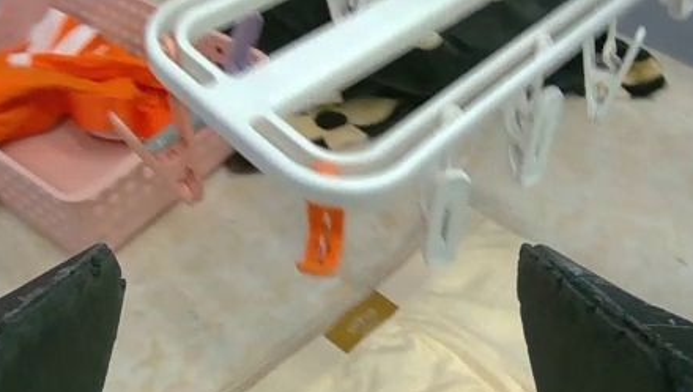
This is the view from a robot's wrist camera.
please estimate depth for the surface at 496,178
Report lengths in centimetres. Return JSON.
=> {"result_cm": 60.5}
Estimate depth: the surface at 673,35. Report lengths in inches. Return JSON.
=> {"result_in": 32.9}
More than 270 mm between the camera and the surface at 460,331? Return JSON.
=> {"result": true}
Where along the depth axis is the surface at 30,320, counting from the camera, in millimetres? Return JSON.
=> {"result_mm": 103}
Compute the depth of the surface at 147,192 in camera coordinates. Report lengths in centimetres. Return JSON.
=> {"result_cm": 49.2}
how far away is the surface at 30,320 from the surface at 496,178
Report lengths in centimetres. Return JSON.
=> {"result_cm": 53.5}
